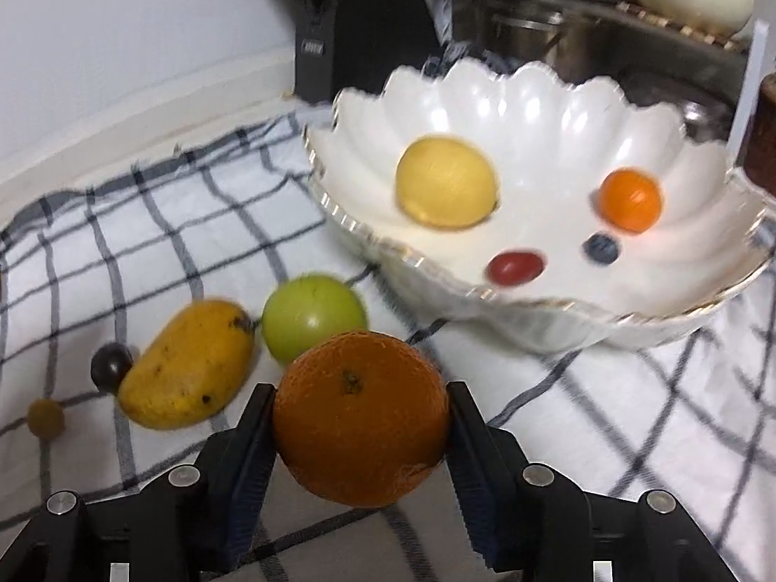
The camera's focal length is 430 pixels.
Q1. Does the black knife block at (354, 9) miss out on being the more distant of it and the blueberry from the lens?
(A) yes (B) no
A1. B

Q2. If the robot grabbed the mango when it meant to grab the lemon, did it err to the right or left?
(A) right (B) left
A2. B

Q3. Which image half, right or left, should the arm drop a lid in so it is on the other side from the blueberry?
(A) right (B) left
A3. B

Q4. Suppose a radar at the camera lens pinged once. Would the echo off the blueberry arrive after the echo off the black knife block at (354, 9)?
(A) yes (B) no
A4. B

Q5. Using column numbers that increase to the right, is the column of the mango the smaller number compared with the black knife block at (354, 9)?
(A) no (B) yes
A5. B

